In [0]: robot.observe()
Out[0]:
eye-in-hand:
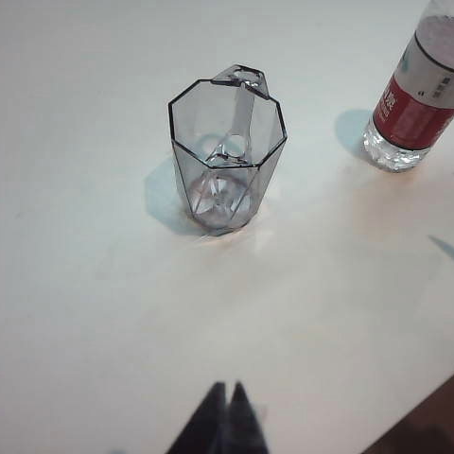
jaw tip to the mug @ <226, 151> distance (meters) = 0.303
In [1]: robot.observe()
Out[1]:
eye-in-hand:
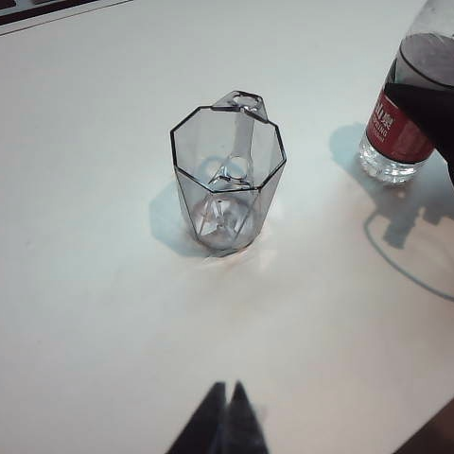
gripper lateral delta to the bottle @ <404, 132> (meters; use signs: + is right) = 0.121
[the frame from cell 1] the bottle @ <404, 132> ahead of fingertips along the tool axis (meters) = 0.299
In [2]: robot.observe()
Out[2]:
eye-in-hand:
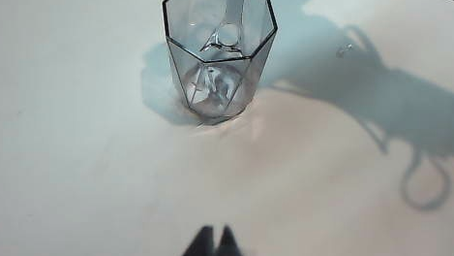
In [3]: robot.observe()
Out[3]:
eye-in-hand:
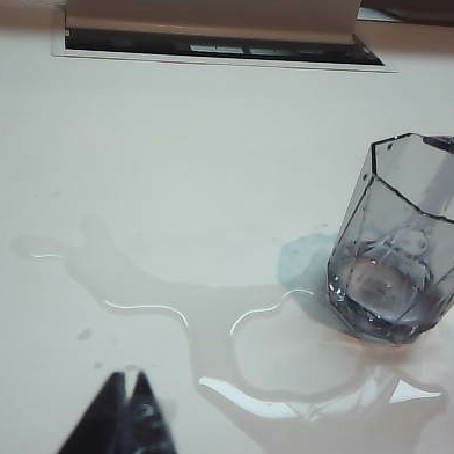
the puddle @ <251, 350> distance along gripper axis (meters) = 0.151
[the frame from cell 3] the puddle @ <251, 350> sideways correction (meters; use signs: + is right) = 0.048
